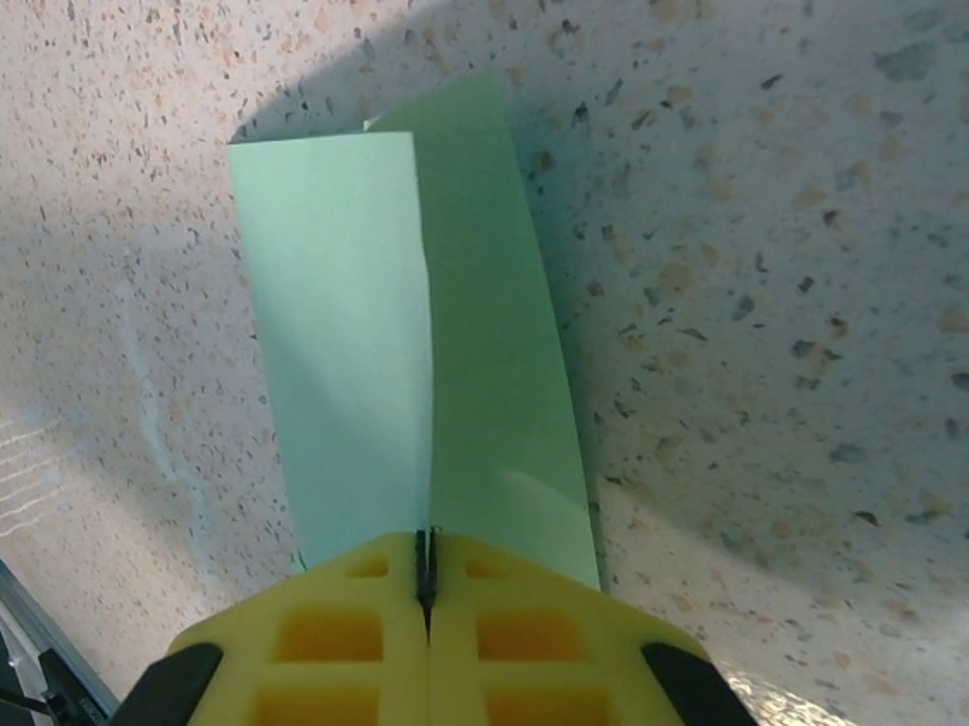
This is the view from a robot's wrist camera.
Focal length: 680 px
[request] Is the target, the paper located at (x=327, y=205), left or right of where the fingers are?
[reply] left
[request] How far into the scene is the paper located at (x=327, y=205), counting from the camera?
[reply] about 12.7 cm
[request] camera image wise should i go up or down to be aiming at the paper located at (x=327, y=205)
[reply] up
